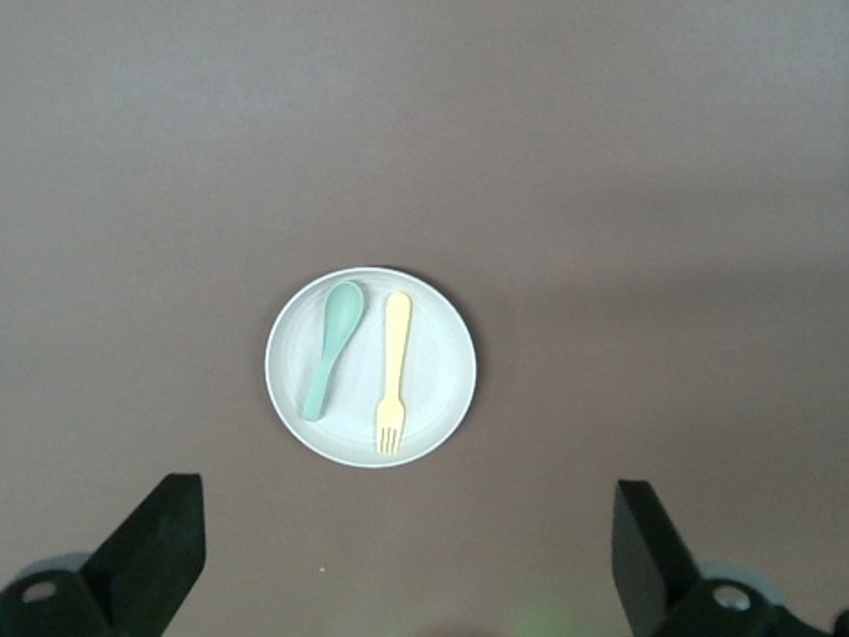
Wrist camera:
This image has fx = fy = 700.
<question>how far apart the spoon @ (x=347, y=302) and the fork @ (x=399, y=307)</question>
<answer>I'd say 49 mm.</answer>
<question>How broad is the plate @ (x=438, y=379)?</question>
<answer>roughly 199 mm</answer>
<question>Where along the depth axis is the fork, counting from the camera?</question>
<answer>Roughly 660 mm.</answer>
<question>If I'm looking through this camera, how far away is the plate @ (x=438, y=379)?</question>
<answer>I'd estimate 678 mm.</answer>
